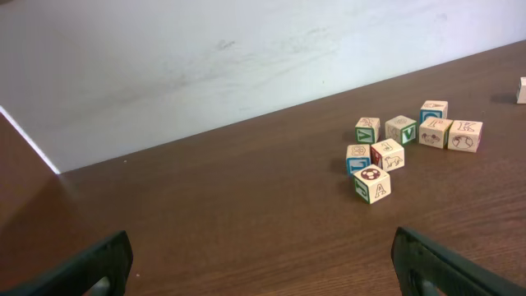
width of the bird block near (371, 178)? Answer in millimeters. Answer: 43 mm
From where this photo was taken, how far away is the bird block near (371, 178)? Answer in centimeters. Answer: 30.9 cm
